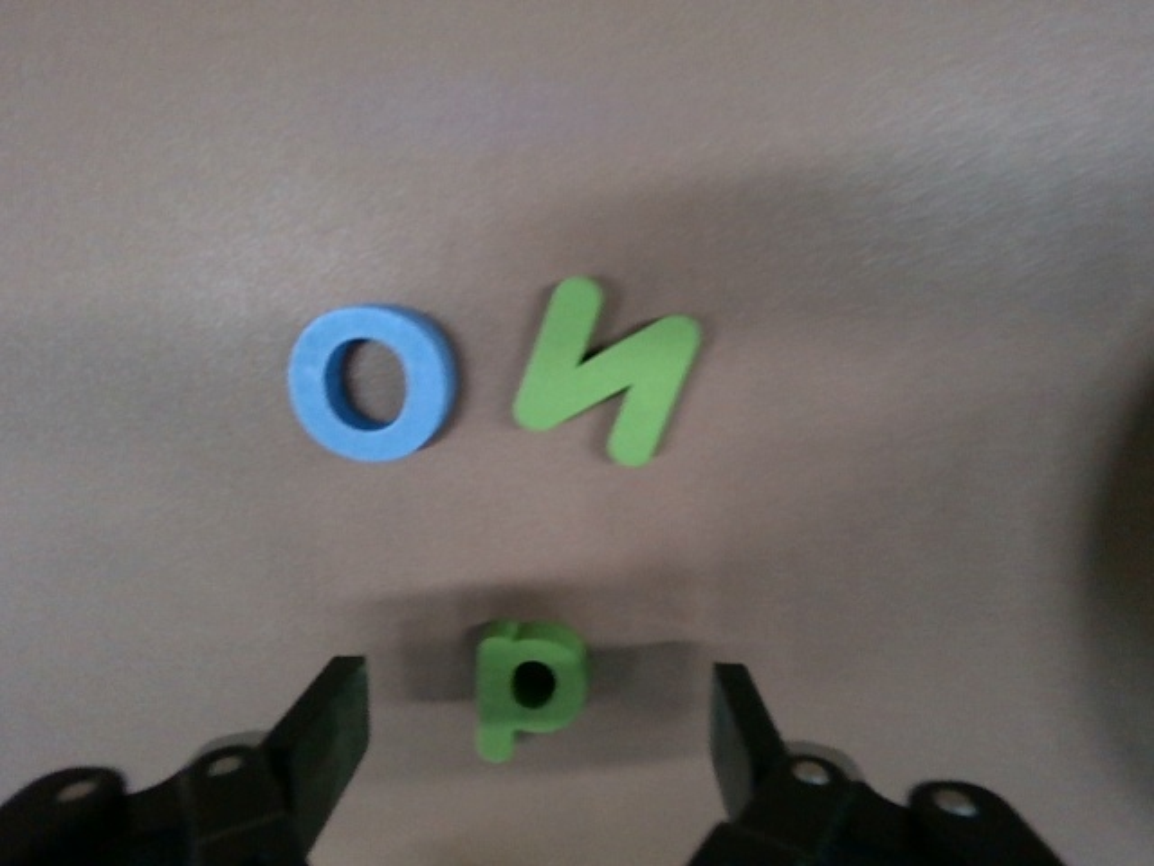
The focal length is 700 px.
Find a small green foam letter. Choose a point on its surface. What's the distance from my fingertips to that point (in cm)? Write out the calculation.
Where the fingertips would meet: pixel (538, 705), depth ≈ 16.4 cm
Small green foam letter: pixel (646, 365), depth ≈ 13.7 cm
Forward = object depth - fingertip depth = 13.7 - 16.4 = -2.7 cm
Right of the fingertips ≈ 2.3 cm
Down from the fingertips ≈ -7.7 cm
Straight-line distance = sqrt(forward^2 + right^2 + down^2) = sqrt((-2.7)^2 + 2.3^2 + (-7.7)^2) = 8.5 cm
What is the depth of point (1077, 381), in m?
0.141
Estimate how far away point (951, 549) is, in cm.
15.1
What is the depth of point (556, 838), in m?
0.173
